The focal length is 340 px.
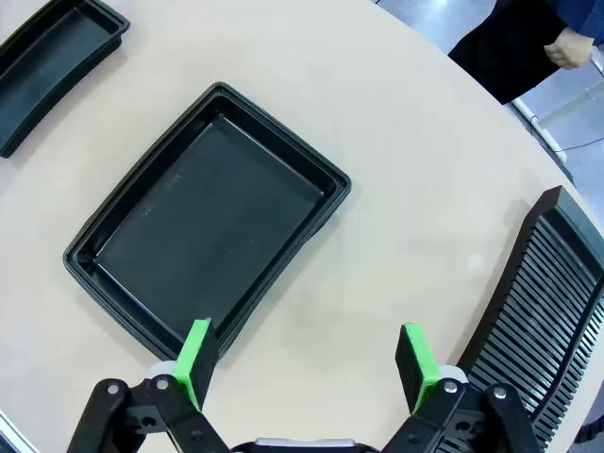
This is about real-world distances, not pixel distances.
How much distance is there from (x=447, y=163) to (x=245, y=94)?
7.90 inches

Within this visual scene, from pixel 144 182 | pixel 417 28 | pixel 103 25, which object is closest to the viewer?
pixel 144 182

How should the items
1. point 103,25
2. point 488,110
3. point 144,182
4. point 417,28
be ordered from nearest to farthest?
1. point 144,182
2. point 103,25
3. point 488,110
4. point 417,28

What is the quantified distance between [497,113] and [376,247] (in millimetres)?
227

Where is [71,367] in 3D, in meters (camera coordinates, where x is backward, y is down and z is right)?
(-0.222, 0.111, -0.194)

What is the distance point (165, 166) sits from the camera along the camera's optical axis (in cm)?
25.2

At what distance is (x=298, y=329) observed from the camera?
0.26 metres

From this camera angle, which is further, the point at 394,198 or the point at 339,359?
the point at 394,198

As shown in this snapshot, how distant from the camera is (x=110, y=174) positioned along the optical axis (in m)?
0.25

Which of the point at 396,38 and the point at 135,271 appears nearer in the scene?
the point at 135,271

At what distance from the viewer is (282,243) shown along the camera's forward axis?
0.865 ft

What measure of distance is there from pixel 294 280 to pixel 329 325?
0.04 m

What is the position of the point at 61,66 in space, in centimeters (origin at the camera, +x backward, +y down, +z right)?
(-25.7, -17.7, -25.1)

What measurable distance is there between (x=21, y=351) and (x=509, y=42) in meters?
1.10

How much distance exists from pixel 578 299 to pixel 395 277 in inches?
9.25

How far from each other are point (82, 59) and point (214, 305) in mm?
259

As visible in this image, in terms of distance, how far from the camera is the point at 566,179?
330 millimetres

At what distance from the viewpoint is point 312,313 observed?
10.28 inches

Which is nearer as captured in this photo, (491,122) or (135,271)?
(135,271)

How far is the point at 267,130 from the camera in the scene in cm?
25.6

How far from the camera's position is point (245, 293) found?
9.94 inches

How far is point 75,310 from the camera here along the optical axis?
0.758 ft

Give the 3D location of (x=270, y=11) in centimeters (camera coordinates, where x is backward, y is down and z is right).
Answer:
(-30.0, -23.6, -3.3)
